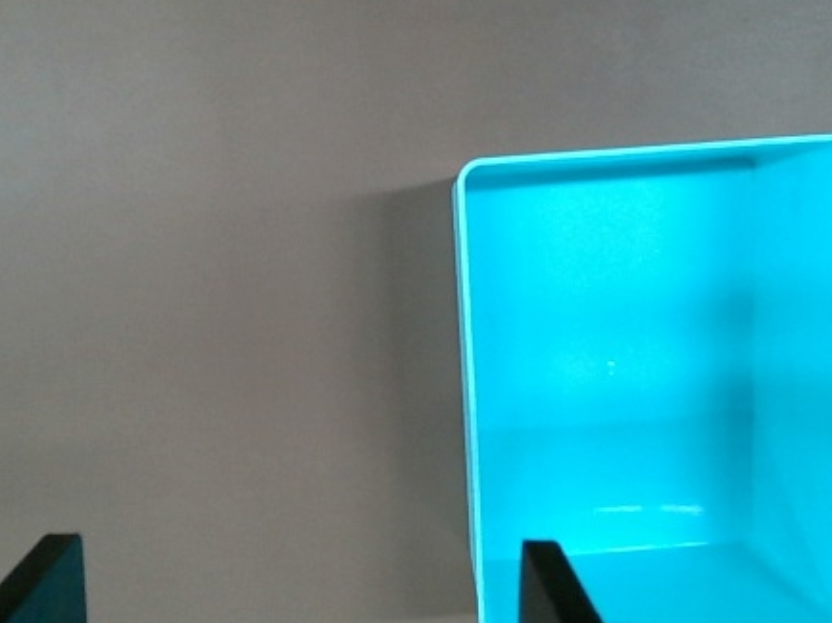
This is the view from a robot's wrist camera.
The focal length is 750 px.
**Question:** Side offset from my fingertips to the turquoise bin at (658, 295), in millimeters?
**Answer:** For the turquoise bin at (658, 295): 231 millimeters right.

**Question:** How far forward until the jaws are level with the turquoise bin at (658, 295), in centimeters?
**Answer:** Around 37.3 centimeters to go.

